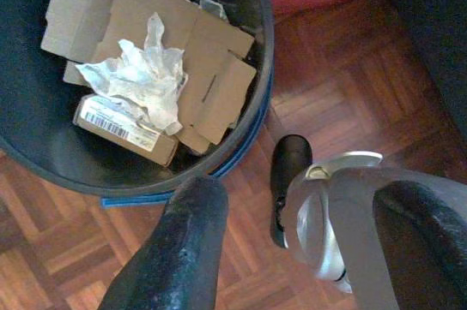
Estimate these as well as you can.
Operator: Hey, can you tell me if the small labelled box at (124, 128) is narrower than 2 cm?
Robot: No
Operator: The small labelled box at (124, 128) stays where it is. Does the crumpled white tissue need to move up or down in the image to get there?
Robot: Down
Operator: Quick one: in the image, is the black bin at (262, 66) right of the crumpled white tissue or left of it?
Robot: Right
Operator: Is the black bin at (262, 66) to the right of the small labelled box at (124, 128) or to the left of it, in the image?
Robot: Right
Operator: which way does the small labelled box at (124, 128) move in the image to get to the black bin at (262, 66), up or down?
Robot: Up
